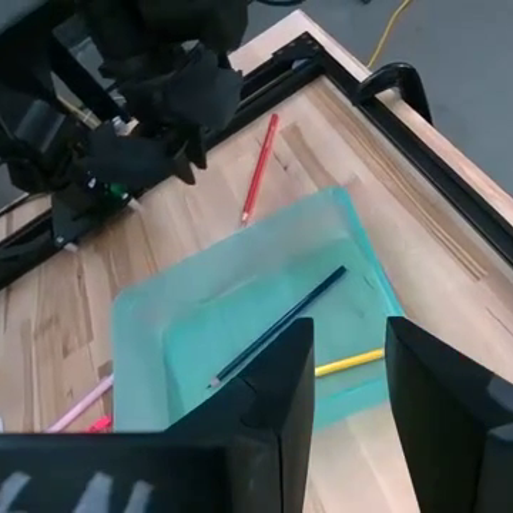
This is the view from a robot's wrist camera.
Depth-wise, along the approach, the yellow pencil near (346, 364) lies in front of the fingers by 25.0 cm.
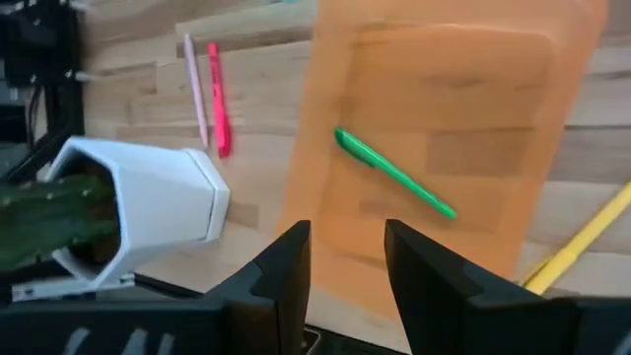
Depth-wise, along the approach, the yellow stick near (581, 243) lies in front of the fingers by 11.7 cm.
